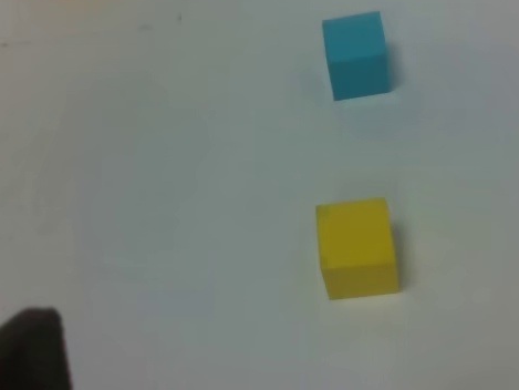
How much approach distance remains between the fingertips and the blue cube at (356, 45)? Use m.
Answer: 0.324 meters
Should the jaws be shifted right to match up with the yellow cube at (356, 245)?
Answer: yes
left/right distance from the fingertips to the blue cube at (356, 45)
Use m.
Answer: right by 0.048 meters
